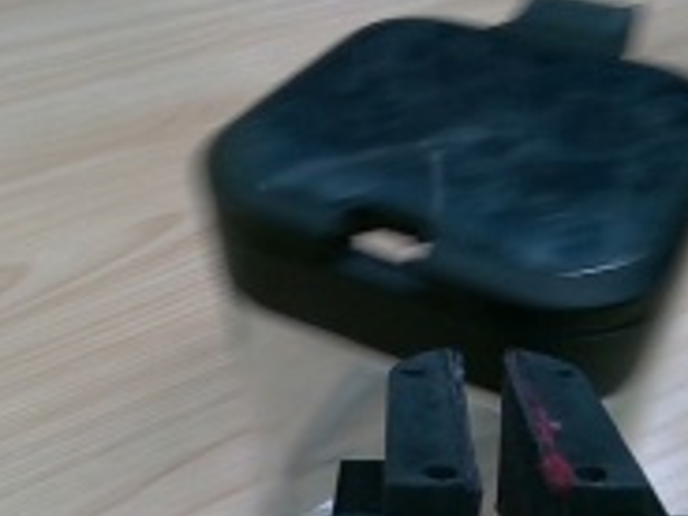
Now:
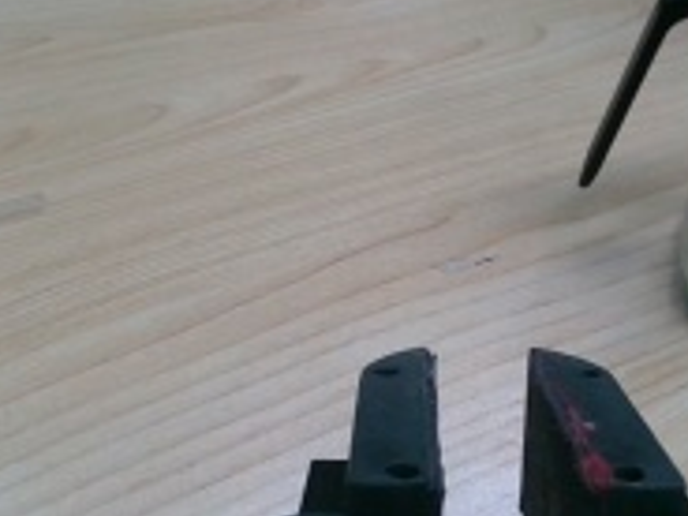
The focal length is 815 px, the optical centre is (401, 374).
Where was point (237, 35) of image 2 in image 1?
[124, 164]
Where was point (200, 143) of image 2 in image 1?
[51, 315]
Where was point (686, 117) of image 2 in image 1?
hidden
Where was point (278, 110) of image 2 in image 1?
[149, 260]
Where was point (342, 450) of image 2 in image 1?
out of view
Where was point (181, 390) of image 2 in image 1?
out of view
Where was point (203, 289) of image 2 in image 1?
out of view
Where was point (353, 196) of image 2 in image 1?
[210, 374]
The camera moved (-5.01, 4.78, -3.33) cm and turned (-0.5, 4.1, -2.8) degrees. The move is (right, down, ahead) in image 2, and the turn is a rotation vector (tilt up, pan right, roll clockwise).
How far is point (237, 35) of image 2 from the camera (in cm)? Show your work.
Same point in image 1: (124, 164)
Lens distortion: small
With the camera's turn undone = (124, 164) rotated by (0.5, -4.1, 2.8) degrees = (68, 135)
Disparity in x = 68 - 237 = -169 px
Pixels from centre = 68 - 401 = -333 px
Depth = (focal length × move right - pixels from centre × move ahead) / disparity = (815 × (-5.01) - (-333) × (-3.33)) / (-169) = (-4083.15 - 1108.89) / (-169) = -5192.04 / (-169) = 30.7 cm
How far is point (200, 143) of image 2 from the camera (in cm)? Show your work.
Same point in image 1: (51, 315)
Lens distortion: small
With the camera's turn undone = (51, 315) rotated by (0.5, -4.1, 2.8) degrees = (-17, 287)
Disparity in x = -17 - 200 = -217 px
Pixels from centre = -17 - 401 = -418 px
Depth = (focal length × move right - pixels from centre × move ahead) / disparity = (815 × (-5.01) - (-418) × (-3.33)) / (-217) = (-4083.15 - 1391.94) / (-217) = -5475.09 / (-217) = 25.2 cm
